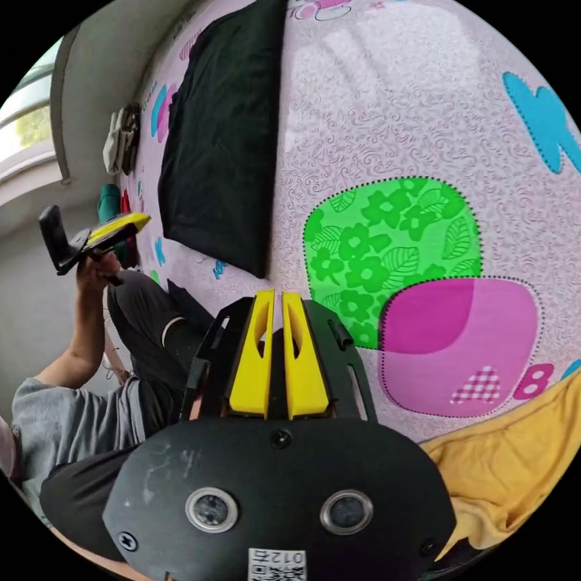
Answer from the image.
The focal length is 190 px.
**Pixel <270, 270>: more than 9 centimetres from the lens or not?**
yes

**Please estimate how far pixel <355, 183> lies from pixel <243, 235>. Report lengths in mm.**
roughly 127 millimetres

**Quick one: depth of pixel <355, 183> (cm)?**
roughly 12.7 centimetres

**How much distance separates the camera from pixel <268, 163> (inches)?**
roughly 6.3 inches

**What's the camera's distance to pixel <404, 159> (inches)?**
roughly 3.9 inches

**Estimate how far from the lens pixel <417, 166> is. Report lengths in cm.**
roughly 9.6 centimetres

